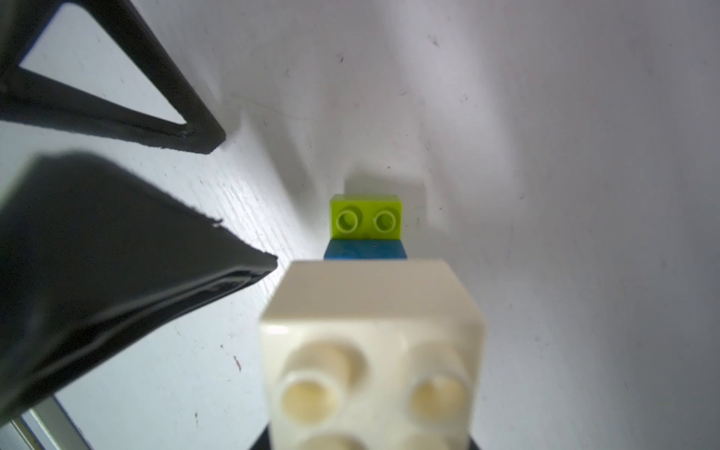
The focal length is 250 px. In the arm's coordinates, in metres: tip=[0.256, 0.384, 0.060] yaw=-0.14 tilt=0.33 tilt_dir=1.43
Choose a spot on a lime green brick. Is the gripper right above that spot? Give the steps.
Lime green brick: pixel (363, 216)
Where the gripper would land: (361, 303)
Offset right in the picture ≈ 0.001 m
Offset up in the picture ≈ 0.051 m
Picture right, in the arm's axes = (cos(yaw), sin(yaw)) = (cos(-0.14), sin(-0.14)) = (0.990, -0.140)
Picture up, in the arm's axes = (-sin(yaw), cos(yaw)) = (0.140, 0.990)
Move = offset right * picture right + offset up * picture up = 0.001 * (0.990, -0.140) + 0.051 * (0.140, 0.990) = (0.008, 0.050) m
New position = tip + move = (0.256, 0.384) + (0.008, 0.050) = (0.264, 0.434) m
Distance to move = sqrt(0.008^2 + 0.050^2) = 0.051 m
Lined up (within 0.02 m)? 0.051 >= 0.02, so no
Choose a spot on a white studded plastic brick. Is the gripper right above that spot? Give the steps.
White studded plastic brick: pixel (401, 364)
Where the gripper would land: (361, 303)
Offset right in the picture ≈ 0.006 m
Offset up in the picture ≈ 0.033 m (as if seen from straight overhead; perspective puts the point's pixel below the landing spot)
Picture right, in the arm's axes = (cos(yaw), sin(yaw)) = (cos(-0.14), sin(-0.14)) = (0.990, -0.140)
Picture up, in the arm's axes = (-sin(yaw), cos(yaw)) = (0.140, 0.990)
Move = offset right * picture right + offset up * picture up = 0.006 * (0.990, -0.140) + 0.033 * (0.140, 0.990) = (0.011, 0.032) m
New position = tip + move = (0.256, 0.384) + (0.011, 0.032) = (0.267, 0.416) m
Distance to move = sqrt(0.011^2 + 0.032^2) = 0.034 m
Lined up (within 0.02 m)? 0.034 >= 0.02, so no
